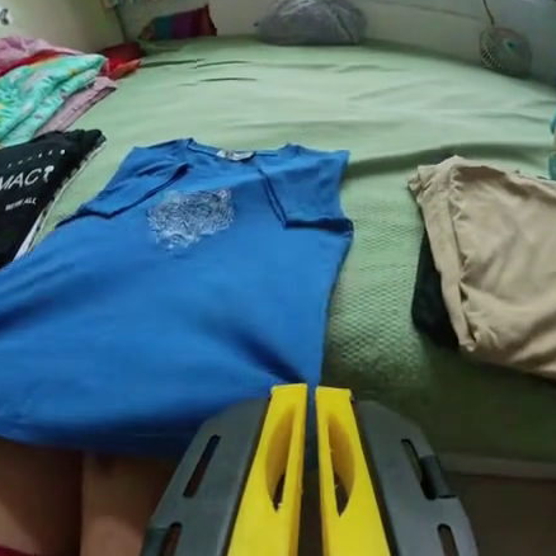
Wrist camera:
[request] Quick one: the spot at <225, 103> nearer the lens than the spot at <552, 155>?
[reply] No.
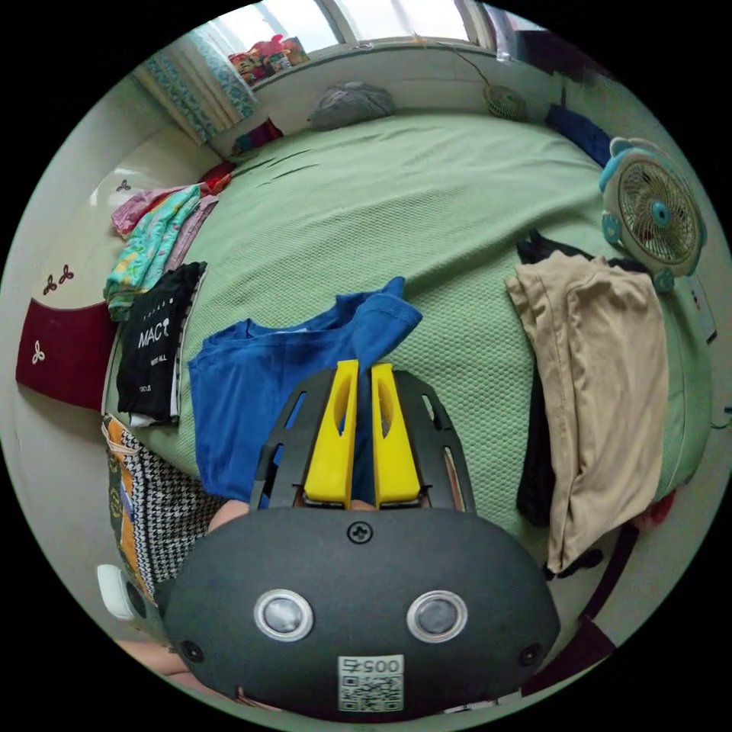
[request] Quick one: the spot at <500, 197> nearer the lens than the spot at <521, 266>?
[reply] No.
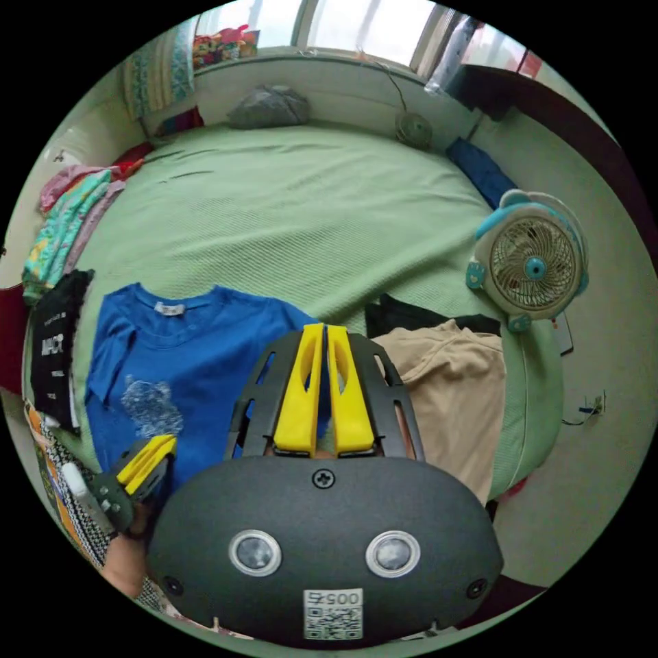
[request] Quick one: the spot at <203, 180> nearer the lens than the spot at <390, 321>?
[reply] No.
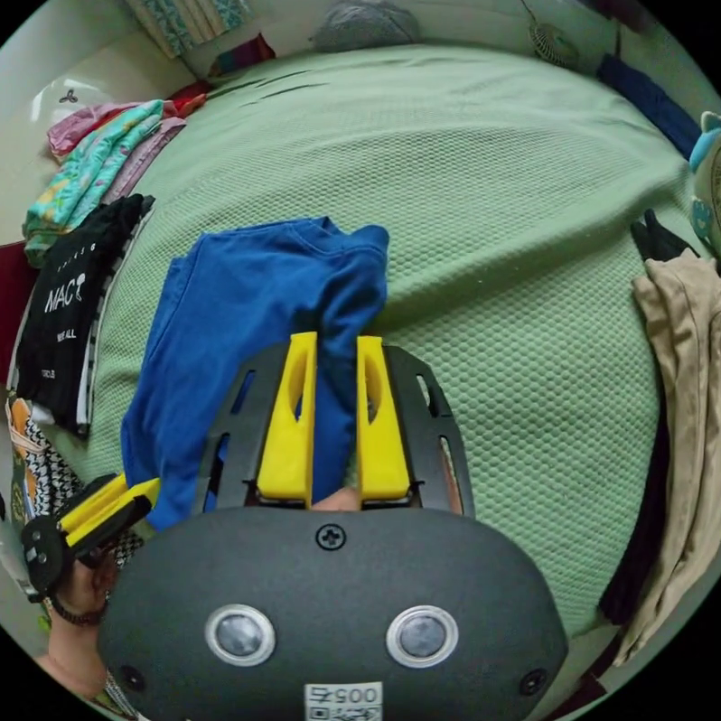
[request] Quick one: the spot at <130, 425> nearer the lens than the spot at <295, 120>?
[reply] Yes.
